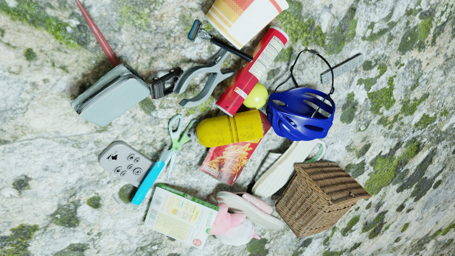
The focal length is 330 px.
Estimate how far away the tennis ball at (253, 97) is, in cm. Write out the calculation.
Opposite edges: (263, 85), (247, 107)
True span parallel to the image plane: about 6.6 cm
Apparent span = sqrt((263 - 247)^2 + (107 - 85)^2) = 27 px
Depth = focal length * true span / apparent span = 330 * 6.6 / 27 = 80.7 cm
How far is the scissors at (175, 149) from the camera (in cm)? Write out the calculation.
Opposite edges: (183, 116), (168, 178)
True span parallel to the image plane: about 15.4 cm
Apparent span = sqrt((183 - 168)^2 + (178 - 116)^2) = 64 px
Depth = focal length * true span / apparent span = 330 * 15.4 / 64 = 79.4 cm
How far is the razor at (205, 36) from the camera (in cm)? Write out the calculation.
Opposite edges: (193, 23), (250, 62)
True span parallel to the image plane: about 14.5 cm
Apparent span = sqrt((250 - 193)^2 + (62 - 23)^2) = 69 px
Depth = focal length * true span / apparent span = 330 * 14.5 / 69 = 69.3 cm
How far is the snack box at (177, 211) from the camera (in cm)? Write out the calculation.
Opposite edges: (150, 203), (210, 228)
True span parallel to the image plane: about 16.9 cm
Apparent span = sqrt((210 - 150)^2 + (228 - 203)^2) = 65 px
Depth = focal length * true span / apparent span = 330 * 16.9 / 65 = 85.8 cm
